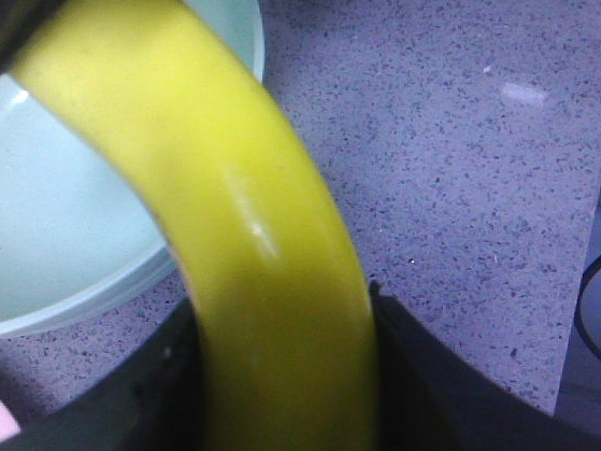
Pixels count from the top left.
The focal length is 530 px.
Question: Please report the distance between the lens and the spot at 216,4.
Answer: 22.6 cm

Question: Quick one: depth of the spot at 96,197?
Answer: 25.9 cm

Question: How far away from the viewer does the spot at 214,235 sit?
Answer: 9.1 cm

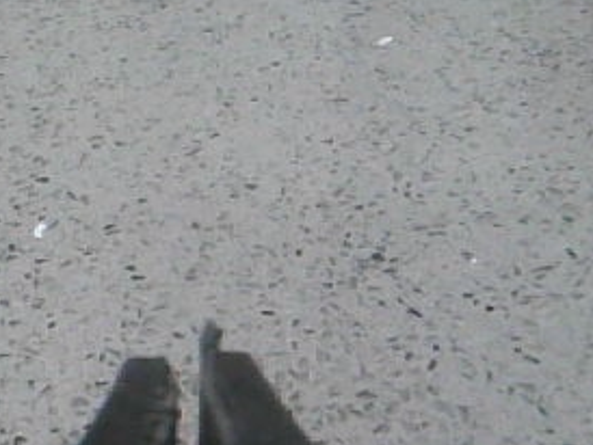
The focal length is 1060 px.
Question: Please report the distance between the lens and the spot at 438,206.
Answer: 23.5 cm

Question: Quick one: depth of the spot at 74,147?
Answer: 24.5 cm

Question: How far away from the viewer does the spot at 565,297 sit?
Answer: 21.3 cm

